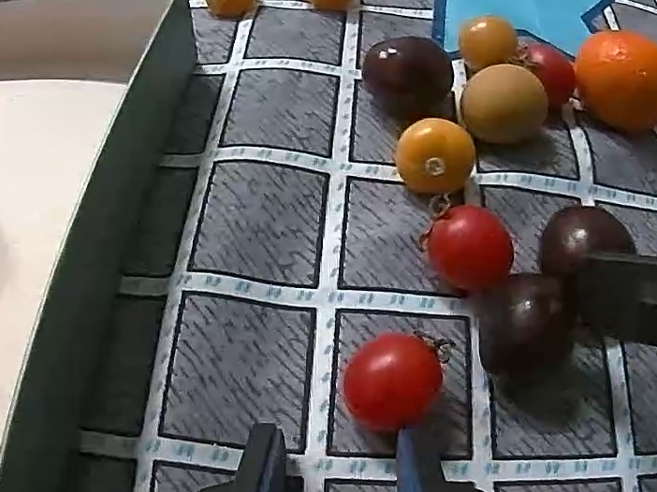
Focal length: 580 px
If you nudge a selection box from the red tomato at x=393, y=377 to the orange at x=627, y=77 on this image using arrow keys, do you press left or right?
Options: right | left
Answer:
right
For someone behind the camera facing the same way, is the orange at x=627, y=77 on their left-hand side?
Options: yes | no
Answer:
no
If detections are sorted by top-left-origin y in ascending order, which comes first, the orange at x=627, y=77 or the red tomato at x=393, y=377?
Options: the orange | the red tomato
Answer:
the orange
